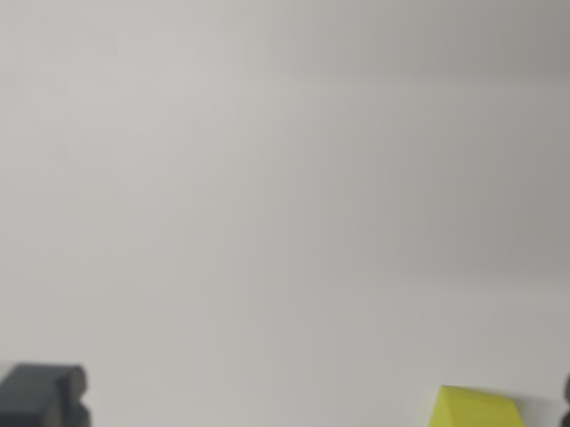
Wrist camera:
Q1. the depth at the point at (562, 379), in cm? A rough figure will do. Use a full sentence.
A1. The camera sees the point at (562, 379) at a depth of 42 cm.

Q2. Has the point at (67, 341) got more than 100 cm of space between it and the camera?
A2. No.

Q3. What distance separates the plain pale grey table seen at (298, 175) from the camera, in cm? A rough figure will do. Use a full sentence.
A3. The plain pale grey table seen at (298, 175) appears at a camera distance of 40 cm.

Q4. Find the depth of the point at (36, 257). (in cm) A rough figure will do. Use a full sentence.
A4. The z-distance from the camera to the point at (36, 257) is 44 cm.

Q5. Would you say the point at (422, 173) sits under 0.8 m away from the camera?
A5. Yes.

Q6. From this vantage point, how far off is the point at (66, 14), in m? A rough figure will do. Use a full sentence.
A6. The camera is separated from the point at (66, 14) by 0.39 m.

